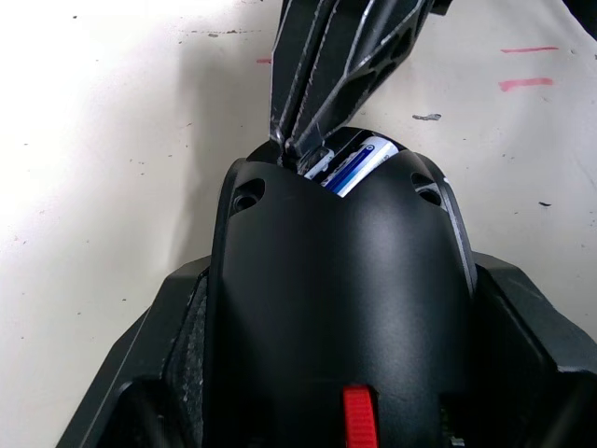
Judging from the image, how far is the surface at (439, 287) from the blue-and-white battery at (359, 165)? Use a full sentence.
The straight-line distance between the surface at (439, 287) and the blue-and-white battery at (359, 165) is 0.034 m.
Which object lies further away from the lens, the surface at (184, 185) or the blue-and-white battery at (359, 165)? Use a full sentence.
Of the surface at (184, 185) and the blue-and-white battery at (359, 165), the more remote from the camera is the surface at (184, 185).
Camera distance of the surface at (515, 360)? Use a full sentence.
From the viewpoint of this photo, the surface at (515, 360) is 0.064 m away.
How far is the surface at (179, 134) from where the picture was taken? Use a full sentence.
Measured from the camera, the surface at (179, 134) is 0.125 m away.
Which object lies further away from the lens, the surface at (156, 147) or the surface at (325, 238)? Use a full sentence.
Of the surface at (156, 147) and the surface at (325, 238), the one sitting further away is the surface at (156, 147).
What's the camera's distance to the surface at (439, 287)? Use a full sentence.
The surface at (439, 287) appears at a camera distance of 0.075 m.
Give the depth of the surface at (503, 77) relative to the camera. Tell me briefly.
The depth of the surface at (503, 77) is 0.136 m.
How far is the surface at (503, 77) away from the surface at (179, 134)? Use a full sentence.
Between the surface at (503, 77) and the surface at (179, 134), the distance is 0.120 m.
